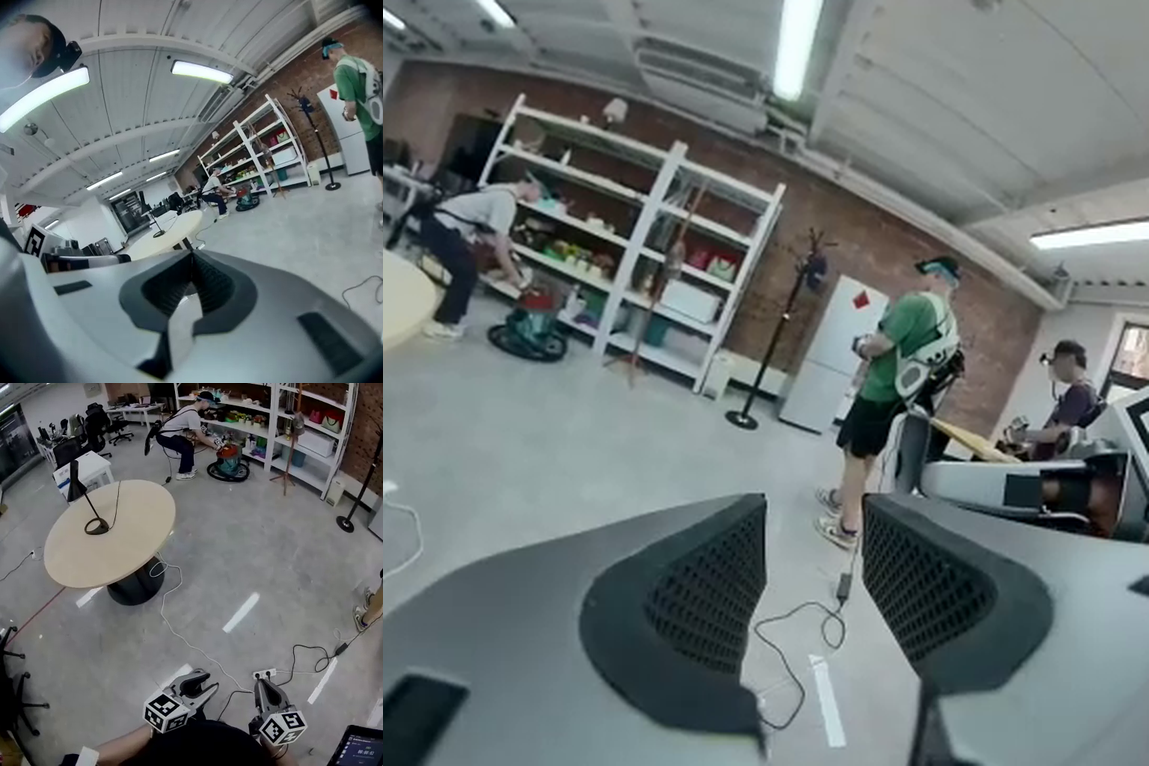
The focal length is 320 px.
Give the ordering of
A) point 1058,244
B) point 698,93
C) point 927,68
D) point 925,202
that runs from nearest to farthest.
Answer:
point 927,68, point 1058,244, point 698,93, point 925,202

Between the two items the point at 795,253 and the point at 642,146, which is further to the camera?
the point at 795,253

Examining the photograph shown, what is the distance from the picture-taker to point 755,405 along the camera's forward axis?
3119 mm

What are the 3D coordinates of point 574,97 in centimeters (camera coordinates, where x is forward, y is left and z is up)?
(257.1, 238.3, 319.6)

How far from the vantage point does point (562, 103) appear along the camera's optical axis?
2585 mm

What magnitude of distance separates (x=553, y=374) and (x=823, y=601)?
211.0 cm

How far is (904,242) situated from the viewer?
3053 millimetres

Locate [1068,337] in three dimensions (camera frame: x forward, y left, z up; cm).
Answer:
(285.6, -374.3, 47.4)

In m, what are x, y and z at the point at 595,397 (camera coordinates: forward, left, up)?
(2.038, 1.138, -0.116)

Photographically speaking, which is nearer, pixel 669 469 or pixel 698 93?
pixel 669 469

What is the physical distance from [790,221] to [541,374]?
262.1 centimetres

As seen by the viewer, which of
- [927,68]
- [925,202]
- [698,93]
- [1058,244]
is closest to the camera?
[927,68]

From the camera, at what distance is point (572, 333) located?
2800mm

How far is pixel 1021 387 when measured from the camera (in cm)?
346.3

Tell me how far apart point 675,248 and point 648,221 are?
56.9cm

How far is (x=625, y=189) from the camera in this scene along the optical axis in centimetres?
235.8

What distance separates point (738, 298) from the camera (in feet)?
9.557

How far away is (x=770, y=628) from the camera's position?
106.7 centimetres

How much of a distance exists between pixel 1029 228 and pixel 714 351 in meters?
3.364

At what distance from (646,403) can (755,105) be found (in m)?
2.691

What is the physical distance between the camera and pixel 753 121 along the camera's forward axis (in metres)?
2.353

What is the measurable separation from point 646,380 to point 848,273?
7.416ft
